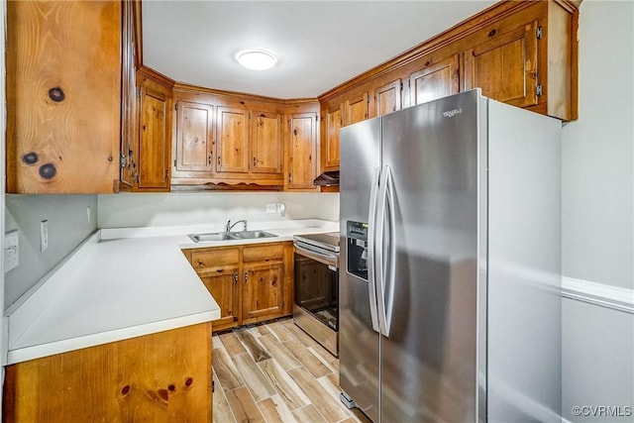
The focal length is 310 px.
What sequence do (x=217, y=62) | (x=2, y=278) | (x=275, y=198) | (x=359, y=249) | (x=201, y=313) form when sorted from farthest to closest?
(x=275, y=198) > (x=217, y=62) > (x=359, y=249) > (x=201, y=313) > (x=2, y=278)

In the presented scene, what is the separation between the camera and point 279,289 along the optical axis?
3.17m

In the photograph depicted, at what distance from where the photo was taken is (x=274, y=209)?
12.2ft

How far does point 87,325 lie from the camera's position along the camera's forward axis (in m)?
1.00

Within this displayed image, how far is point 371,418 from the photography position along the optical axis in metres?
1.73

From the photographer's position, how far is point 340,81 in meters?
2.79

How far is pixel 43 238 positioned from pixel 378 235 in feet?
4.55

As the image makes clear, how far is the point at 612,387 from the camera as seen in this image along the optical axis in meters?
1.55

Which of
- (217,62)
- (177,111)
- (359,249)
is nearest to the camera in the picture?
(359,249)

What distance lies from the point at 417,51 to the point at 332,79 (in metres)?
0.84

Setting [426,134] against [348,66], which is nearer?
[426,134]

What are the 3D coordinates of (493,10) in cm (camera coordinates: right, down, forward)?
(94, -107, 167)

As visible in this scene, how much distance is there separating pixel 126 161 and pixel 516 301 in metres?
1.70

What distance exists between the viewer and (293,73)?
2582mm

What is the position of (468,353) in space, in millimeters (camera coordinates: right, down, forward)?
(600, 563, 1247)

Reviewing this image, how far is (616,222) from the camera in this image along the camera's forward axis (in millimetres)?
1528

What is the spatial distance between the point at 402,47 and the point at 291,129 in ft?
4.92

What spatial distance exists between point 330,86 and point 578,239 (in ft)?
7.23

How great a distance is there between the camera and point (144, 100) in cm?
253

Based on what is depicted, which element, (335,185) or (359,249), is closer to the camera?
(359,249)

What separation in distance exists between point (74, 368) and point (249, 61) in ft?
6.75

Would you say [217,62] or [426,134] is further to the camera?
[217,62]

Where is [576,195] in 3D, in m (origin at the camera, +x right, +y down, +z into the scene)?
(1.37, -0.08, 1.66)
